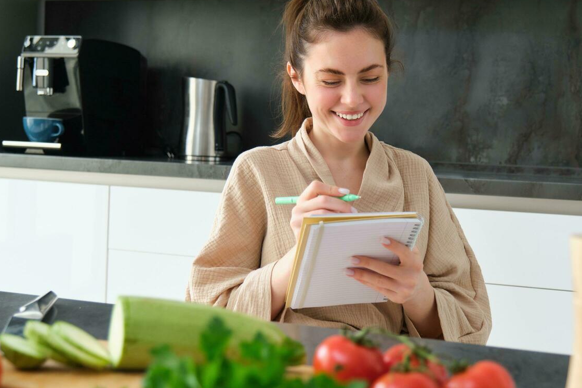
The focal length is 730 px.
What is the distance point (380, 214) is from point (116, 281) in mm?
1614

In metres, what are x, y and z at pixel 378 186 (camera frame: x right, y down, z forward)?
(0.18, -0.01, 1.46)

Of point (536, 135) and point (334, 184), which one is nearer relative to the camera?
point (334, 184)

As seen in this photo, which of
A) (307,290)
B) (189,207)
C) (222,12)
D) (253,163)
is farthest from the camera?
(222,12)

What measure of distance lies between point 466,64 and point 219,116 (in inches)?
37.3

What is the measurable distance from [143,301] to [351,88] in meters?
0.76

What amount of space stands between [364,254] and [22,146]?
1.86 meters

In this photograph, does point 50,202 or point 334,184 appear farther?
point 50,202

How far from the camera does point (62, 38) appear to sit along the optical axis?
104 inches

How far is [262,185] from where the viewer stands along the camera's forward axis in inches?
56.3

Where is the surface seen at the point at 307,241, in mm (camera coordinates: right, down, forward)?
(24, 68, 1051)

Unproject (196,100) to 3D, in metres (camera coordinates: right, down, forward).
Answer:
(-0.36, -0.36, 2.74)

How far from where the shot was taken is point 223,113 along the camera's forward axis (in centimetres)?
277

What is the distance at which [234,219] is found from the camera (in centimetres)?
140

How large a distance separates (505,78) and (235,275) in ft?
5.61

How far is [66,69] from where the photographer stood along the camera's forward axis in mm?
2652

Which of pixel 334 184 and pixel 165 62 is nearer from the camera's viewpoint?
pixel 334 184

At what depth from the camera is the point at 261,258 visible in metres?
1.43

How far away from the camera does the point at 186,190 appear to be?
235cm

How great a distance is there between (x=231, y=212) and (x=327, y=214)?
40 centimetres

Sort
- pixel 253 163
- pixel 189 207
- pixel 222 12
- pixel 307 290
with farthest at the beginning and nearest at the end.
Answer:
pixel 222 12 > pixel 189 207 > pixel 253 163 > pixel 307 290

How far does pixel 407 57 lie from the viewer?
280 cm

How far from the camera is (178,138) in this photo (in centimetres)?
307
